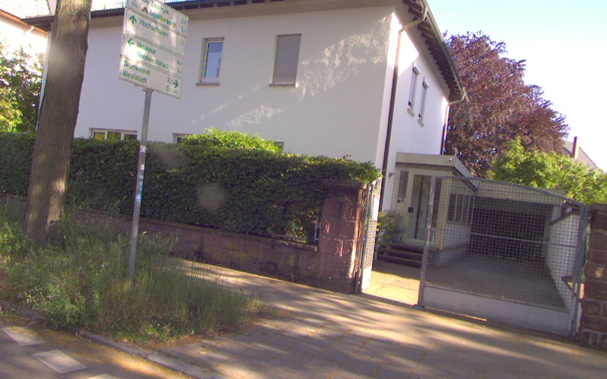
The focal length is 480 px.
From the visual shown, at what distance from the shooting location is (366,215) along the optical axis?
8.08 metres

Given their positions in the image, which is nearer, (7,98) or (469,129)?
(7,98)

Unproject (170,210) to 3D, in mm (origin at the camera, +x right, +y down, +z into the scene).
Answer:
(-2664, 404, 9512)

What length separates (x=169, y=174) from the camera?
31.1ft

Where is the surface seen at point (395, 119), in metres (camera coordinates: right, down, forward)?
(2.65, -1.96, 14.44)

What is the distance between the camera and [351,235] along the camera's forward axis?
7.97m

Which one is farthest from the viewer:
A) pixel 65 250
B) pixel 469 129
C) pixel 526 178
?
pixel 469 129

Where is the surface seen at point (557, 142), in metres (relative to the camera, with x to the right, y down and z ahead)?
(23.41, -4.20, 46.97)

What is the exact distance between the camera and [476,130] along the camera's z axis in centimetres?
4381

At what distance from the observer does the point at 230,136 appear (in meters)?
12.8

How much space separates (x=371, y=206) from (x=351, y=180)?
1.86ft

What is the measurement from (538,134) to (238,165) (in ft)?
138

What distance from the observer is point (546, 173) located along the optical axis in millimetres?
30072

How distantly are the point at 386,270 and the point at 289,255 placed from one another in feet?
13.9

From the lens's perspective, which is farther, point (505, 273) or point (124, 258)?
point (505, 273)

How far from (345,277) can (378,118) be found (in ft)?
20.4

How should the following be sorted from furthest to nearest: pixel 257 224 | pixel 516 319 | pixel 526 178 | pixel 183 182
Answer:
pixel 526 178
pixel 183 182
pixel 257 224
pixel 516 319

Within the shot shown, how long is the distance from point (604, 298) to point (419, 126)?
37.6 ft

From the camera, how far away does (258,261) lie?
8.63 metres

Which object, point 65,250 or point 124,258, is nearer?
point 124,258

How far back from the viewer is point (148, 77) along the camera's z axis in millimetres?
5539

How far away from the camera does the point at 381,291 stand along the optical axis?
8699 mm

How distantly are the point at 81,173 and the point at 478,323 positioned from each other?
8.48 m
